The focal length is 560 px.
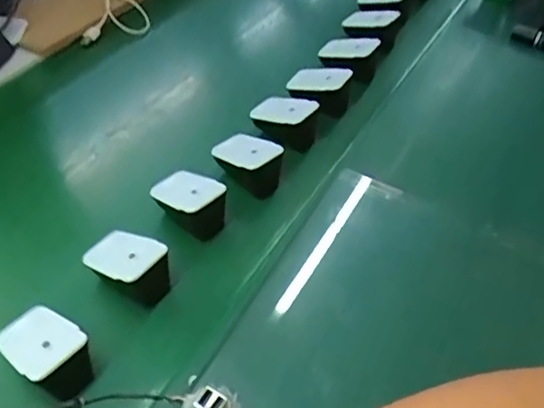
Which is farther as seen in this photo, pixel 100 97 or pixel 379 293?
pixel 100 97

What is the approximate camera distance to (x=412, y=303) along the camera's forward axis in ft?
2.085

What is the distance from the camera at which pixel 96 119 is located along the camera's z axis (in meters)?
0.841

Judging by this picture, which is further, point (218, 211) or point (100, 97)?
point (100, 97)

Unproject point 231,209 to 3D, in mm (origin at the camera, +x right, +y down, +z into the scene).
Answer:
(-41, 6, 569)

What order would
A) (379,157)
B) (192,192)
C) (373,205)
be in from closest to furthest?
(192,192), (373,205), (379,157)

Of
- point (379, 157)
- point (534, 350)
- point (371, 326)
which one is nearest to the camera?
point (534, 350)

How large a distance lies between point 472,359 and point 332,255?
0.687 ft

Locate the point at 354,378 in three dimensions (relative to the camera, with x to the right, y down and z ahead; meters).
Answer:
(0.109, 0.231, 0.737)

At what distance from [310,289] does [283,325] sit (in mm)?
93

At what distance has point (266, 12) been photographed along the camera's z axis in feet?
6.102

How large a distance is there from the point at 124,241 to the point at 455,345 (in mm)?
408

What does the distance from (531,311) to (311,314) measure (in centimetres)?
25.8

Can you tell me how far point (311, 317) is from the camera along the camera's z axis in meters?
0.714

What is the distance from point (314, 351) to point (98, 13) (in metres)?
0.531

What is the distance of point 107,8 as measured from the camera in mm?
744

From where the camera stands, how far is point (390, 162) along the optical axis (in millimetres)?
840

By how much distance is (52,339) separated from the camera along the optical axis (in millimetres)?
387

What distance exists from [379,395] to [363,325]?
114 millimetres

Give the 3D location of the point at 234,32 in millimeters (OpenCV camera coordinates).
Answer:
(-140, -639, 2084)

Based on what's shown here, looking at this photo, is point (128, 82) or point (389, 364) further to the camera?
point (128, 82)

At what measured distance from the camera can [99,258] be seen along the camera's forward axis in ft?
1.459

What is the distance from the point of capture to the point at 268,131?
1.922ft
